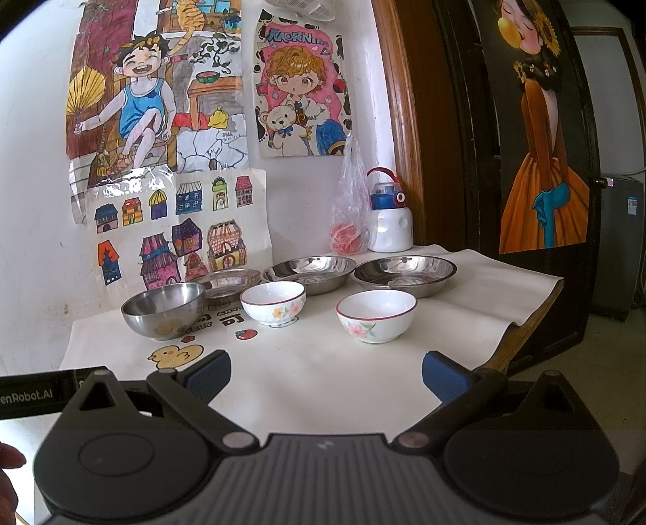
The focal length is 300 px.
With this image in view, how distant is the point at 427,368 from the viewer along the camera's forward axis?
11.4 cm

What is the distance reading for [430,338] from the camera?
0.308 meters

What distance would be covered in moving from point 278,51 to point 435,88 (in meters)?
0.420

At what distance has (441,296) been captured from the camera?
411 millimetres

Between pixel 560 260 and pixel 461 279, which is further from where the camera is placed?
pixel 560 260

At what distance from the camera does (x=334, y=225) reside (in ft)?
2.278

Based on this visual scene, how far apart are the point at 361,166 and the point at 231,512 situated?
648mm

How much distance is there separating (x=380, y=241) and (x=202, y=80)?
527 mm

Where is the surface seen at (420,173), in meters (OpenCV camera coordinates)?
(0.231, -0.264, 0.677)

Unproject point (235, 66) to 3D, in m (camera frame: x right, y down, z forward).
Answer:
(-0.193, -0.458, 0.497)

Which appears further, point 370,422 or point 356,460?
point 370,422

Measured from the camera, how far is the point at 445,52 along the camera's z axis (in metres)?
0.652

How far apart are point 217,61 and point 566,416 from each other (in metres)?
0.709

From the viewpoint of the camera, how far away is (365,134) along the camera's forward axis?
0.730m

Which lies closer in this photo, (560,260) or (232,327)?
(232,327)

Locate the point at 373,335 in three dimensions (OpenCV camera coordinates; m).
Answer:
(0.049, 0.057, 0.304)

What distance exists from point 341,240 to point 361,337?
15.20 inches

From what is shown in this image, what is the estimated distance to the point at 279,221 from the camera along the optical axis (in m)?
0.648

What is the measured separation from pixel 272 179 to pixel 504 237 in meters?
0.753

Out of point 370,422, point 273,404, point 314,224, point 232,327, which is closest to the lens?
point 370,422

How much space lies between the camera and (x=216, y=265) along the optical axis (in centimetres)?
58.0

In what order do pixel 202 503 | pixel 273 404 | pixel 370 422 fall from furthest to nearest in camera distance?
1. pixel 273 404
2. pixel 370 422
3. pixel 202 503

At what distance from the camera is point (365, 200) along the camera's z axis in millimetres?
625
